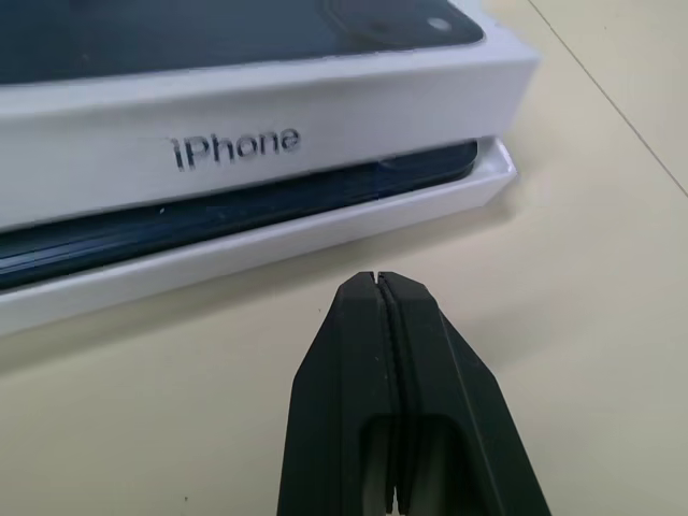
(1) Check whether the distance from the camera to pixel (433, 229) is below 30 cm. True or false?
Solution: true
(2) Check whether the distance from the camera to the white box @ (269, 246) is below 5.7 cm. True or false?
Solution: false
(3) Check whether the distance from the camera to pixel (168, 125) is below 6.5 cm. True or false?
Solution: false
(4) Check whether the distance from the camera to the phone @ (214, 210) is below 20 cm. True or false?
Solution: true
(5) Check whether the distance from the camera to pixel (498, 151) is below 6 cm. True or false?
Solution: false
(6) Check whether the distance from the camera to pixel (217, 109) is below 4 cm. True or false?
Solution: false
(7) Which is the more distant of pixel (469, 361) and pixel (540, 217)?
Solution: pixel (540, 217)
